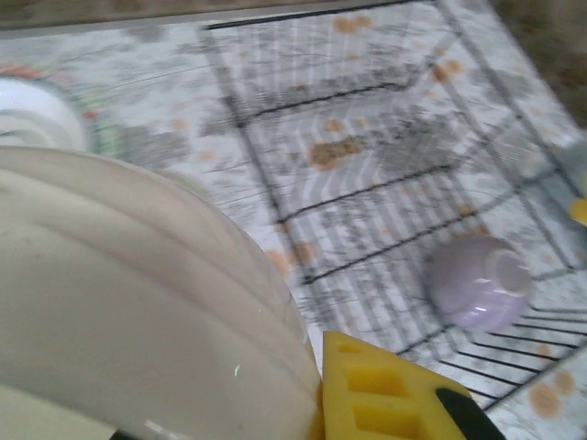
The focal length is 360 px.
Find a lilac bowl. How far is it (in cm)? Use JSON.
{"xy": [480, 280], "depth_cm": 36.4}
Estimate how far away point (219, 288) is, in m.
0.067
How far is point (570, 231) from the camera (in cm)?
52.8
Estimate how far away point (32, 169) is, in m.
0.066
